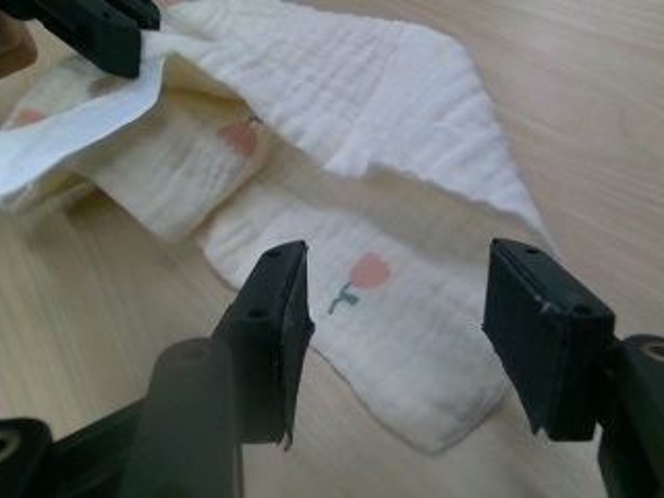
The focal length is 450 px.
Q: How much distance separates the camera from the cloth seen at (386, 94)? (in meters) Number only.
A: 0.175
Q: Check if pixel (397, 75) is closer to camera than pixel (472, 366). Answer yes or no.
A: no
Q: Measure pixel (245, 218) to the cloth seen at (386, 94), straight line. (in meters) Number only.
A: 0.077
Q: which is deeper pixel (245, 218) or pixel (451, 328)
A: pixel (245, 218)
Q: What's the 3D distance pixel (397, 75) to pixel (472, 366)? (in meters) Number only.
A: 0.115
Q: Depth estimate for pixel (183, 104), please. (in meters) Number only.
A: 0.201
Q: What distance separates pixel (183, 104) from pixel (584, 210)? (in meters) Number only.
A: 0.167
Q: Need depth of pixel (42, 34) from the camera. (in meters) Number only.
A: 0.386
